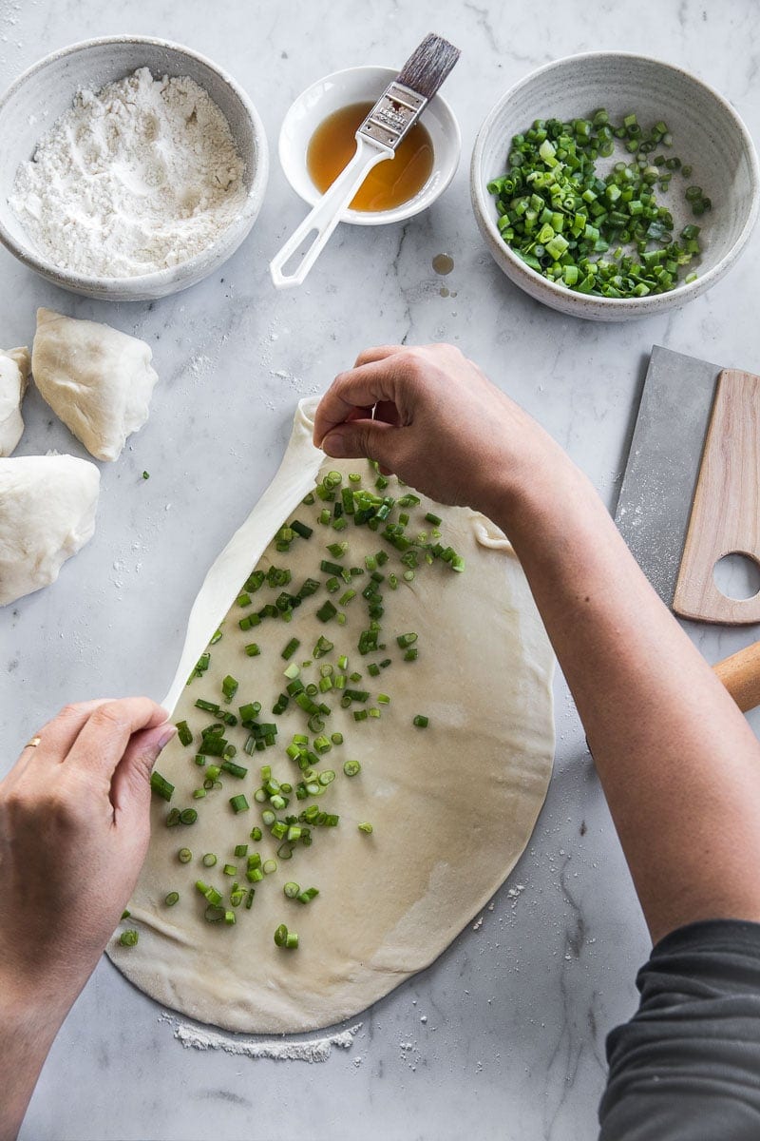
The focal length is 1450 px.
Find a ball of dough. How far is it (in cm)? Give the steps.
Location: (92, 380)
Opposite edges: (46, 309), (129, 435)
Span in pixels = sqrt((129 - 46)^2 + (435 - 309)^2) = 151 px
Real span ≈ 9.1 cm
Distance from the camera = focal length * real span / span in pixels = 1450 * 9.1 / 151 = 87.4 cm
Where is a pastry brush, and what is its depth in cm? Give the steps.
Location: (370, 149)
Opposite edges: (275, 284), (446, 40)
Span in pixels = sqrt((446 - 275)^2 + (284 - 40)^2) = 298 px
Real span ≈ 18.3 cm
Distance from the camera = focal length * real span / span in pixels = 1450 * 18.3 / 298 = 89.0 cm
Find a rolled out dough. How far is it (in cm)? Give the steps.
Location: (400, 780)
Opposite edges: (250, 1031), (459, 510)
Span in pixels = sqrt((459 - 250)^2 + (1031 - 510)^2) = 561 px
Real span ≈ 33.0 cm
Distance from the camera = focal length * real span / span in pixels = 1450 * 33.0 / 561 = 85.3 cm
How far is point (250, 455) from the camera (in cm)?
90.3
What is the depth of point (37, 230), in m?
0.879
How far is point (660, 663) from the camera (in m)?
0.722
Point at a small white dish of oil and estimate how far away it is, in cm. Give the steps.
Location: (336, 147)
Opposite edges: (284, 120), (452, 177)
Span in pixels = sqrt((452 - 284)^2 + (177 - 120)^2) = 177 px
Real span ≈ 11.2 cm
Distance from the camera = focal length * real span / span in pixels = 1450 * 11.2 / 177 = 91.8 cm
